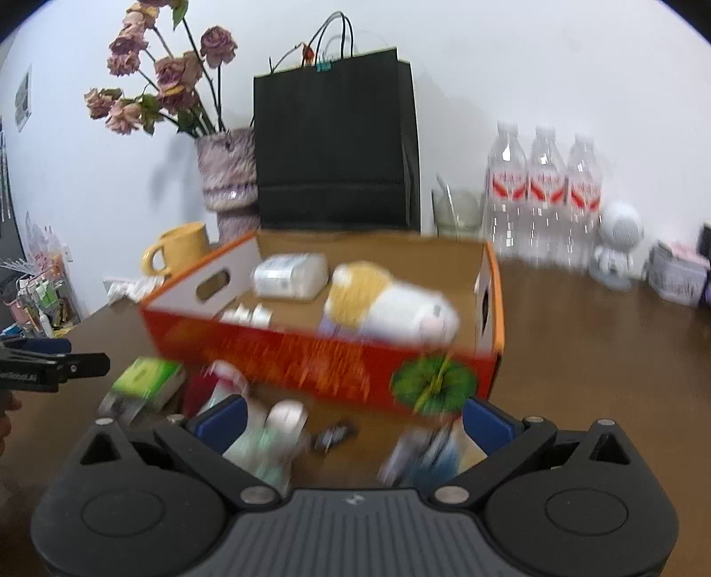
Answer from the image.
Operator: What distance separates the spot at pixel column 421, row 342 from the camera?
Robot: I'd estimate 26.9 cm.
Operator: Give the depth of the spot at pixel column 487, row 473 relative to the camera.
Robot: Around 6.3 cm.
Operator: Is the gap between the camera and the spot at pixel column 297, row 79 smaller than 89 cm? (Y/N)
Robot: Y
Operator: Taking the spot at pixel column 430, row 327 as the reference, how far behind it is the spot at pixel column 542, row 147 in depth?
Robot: The spot at pixel column 542, row 147 sits 12.6 cm further back.
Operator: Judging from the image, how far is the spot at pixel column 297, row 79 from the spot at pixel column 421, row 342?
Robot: Roughly 43.4 cm in a straight line.
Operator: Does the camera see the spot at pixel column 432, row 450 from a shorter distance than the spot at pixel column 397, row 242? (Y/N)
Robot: Y
